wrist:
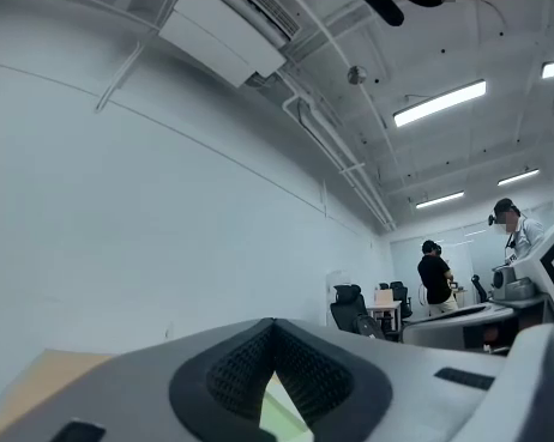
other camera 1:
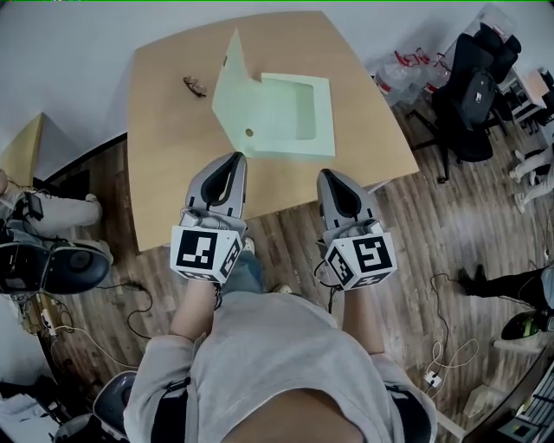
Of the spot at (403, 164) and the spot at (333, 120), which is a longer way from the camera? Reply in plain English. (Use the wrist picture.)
Checking the spot at (403, 164) against the spot at (333, 120), the farther from the camera turns out to be the spot at (403, 164).
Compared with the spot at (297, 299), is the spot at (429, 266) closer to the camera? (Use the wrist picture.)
no
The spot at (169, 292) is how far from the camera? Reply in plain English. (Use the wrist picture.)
The depth at the spot at (169, 292) is 87 centimeters.
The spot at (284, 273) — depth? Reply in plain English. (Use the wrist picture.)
The depth at the spot at (284, 273) is 163 centimeters.
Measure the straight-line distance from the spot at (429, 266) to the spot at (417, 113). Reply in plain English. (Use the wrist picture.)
Measured point to point, the spot at (429, 266) and the spot at (417, 113) are 196 centimeters apart.
